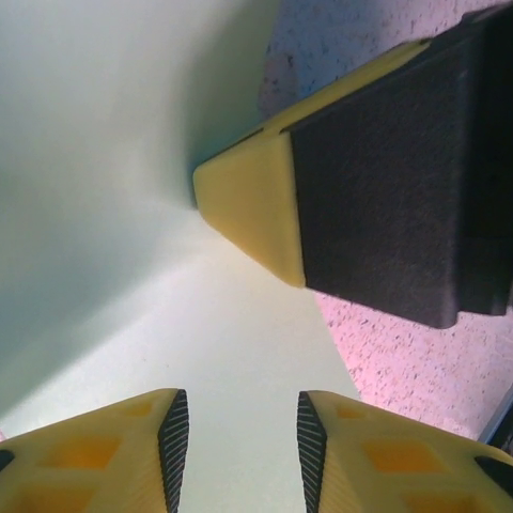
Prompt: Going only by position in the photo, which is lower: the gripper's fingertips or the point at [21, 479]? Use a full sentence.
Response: The point at [21, 479] is lower in the photo.

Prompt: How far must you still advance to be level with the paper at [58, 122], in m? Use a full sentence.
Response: The remaining forward travel before the fingers are even with the paper at [58, 122] is 0.025 m.

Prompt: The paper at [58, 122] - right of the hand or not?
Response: No

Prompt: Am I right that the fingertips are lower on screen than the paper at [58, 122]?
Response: Yes.

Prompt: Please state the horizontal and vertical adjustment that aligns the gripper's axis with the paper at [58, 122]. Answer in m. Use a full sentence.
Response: The in-plane displacement from the gripper axis to the paper at [58, 122] amounts to 0.041 m to the left and 0.058 m up.

